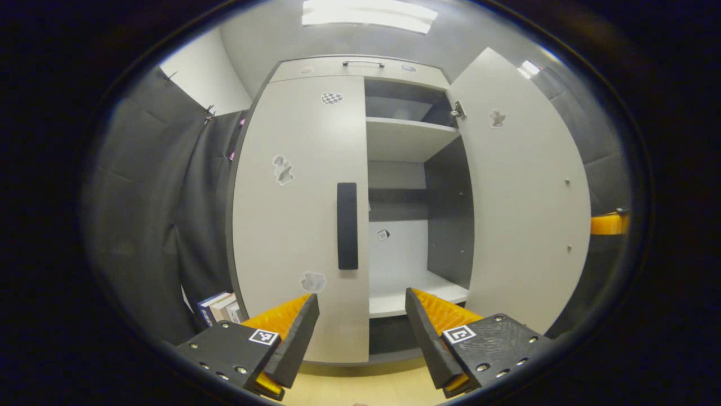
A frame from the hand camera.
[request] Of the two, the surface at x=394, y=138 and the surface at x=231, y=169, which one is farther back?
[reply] surface at x=394, y=138
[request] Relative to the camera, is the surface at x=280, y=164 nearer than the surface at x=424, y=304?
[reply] no
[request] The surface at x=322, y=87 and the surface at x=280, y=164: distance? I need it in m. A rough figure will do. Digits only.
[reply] 0.24
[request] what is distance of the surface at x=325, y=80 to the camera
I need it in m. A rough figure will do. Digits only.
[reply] 0.34
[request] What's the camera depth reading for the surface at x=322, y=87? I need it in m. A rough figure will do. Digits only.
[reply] 0.33
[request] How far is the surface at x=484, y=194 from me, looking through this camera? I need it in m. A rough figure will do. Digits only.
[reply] 0.31
